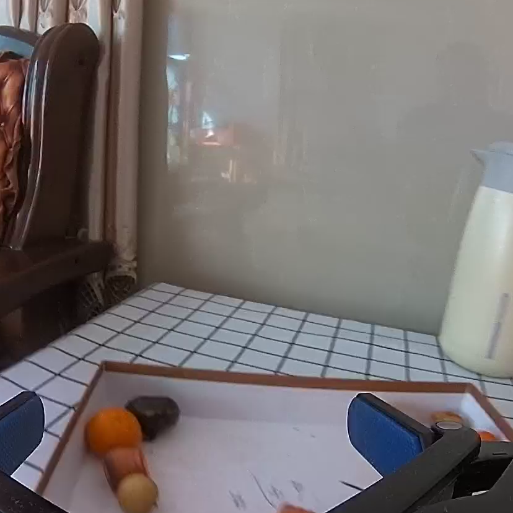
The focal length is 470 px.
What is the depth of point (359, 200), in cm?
62.0
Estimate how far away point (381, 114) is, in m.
0.578
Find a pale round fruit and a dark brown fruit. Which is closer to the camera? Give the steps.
Pale round fruit: pixel (137, 495), depth ≈ 26.1 cm
Dark brown fruit: pixel (155, 409), depth ≈ 34.0 cm
Depths: 26.1 < 34.0
Answer: pale round fruit
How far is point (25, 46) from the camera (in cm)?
63.5
